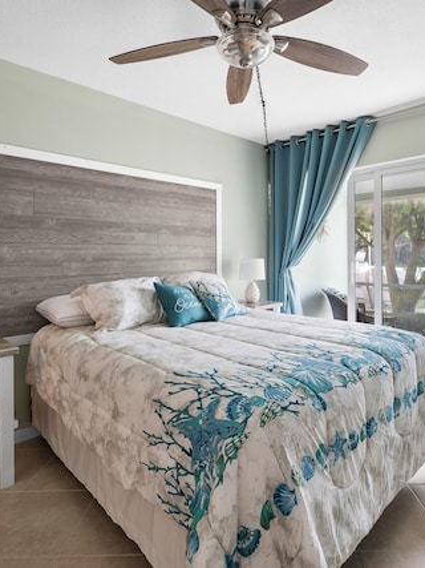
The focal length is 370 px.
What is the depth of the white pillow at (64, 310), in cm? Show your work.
Opposite edges: (36, 311), (83, 305)
Physical size ≈ 31.5 cm
Apparent size = √((83 − 36)² + (311 − 305)²) = 47 px
Distance from the camera = focal length × physical size ÷ apparent size = 370 × 31.5 ÷ 47 = 248.0 cm
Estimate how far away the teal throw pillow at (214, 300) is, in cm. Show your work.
Opposite edges: (199, 280), (226, 319)
Physical size ≈ 34.6 cm
Apparent size = √((226 − 199)² + (319 − 280)²) = 47 px
Distance from the camera = focal length × physical size ÷ apparent size = 370 × 34.6 ÷ 47 = 272.4 cm
